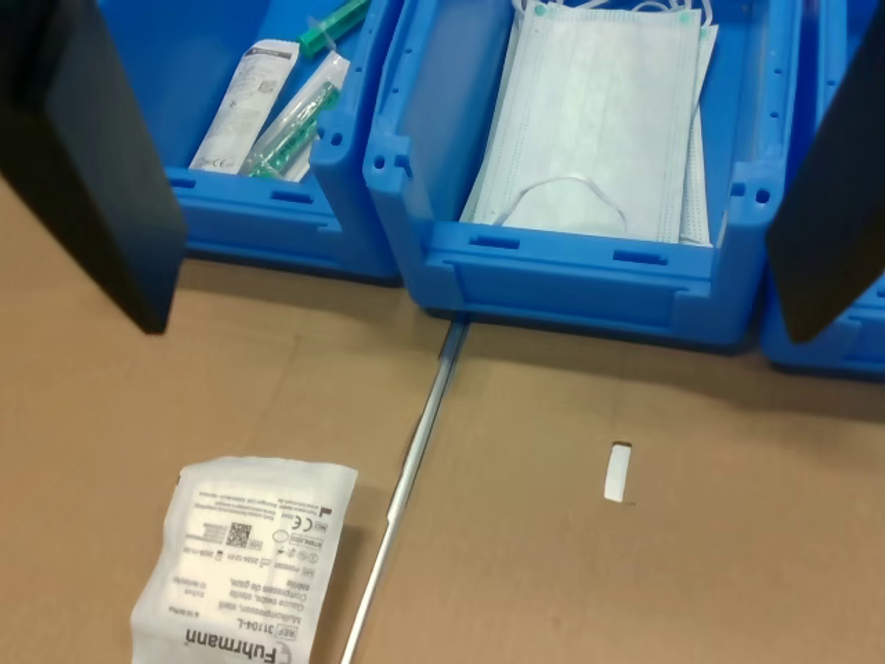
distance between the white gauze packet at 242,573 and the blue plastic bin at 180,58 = 11.3 in
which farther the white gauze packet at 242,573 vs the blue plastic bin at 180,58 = the blue plastic bin
